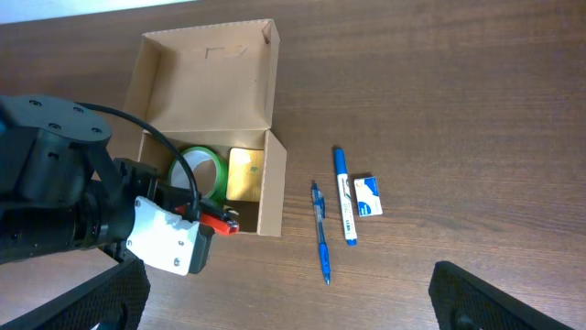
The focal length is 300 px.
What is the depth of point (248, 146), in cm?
45.4
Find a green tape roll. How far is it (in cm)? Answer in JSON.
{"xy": [198, 155], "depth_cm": 47.3}
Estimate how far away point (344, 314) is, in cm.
40.4
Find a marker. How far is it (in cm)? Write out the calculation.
Location: (351, 235)
Endpoints: (337, 148), (352, 244)
Apparent size = √((352 − 337)² + (244 − 148)²) = 97 px
True size ≈ 13.9 cm
Distance from the camera = focal length × true size ÷ apparent size = 300 × 13.9 ÷ 97 = 43.0 cm
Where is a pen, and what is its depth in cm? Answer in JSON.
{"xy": [318, 196], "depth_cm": 44.3}
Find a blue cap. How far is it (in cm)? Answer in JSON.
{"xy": [339, 152], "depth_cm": 44.5}
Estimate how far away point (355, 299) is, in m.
0.406
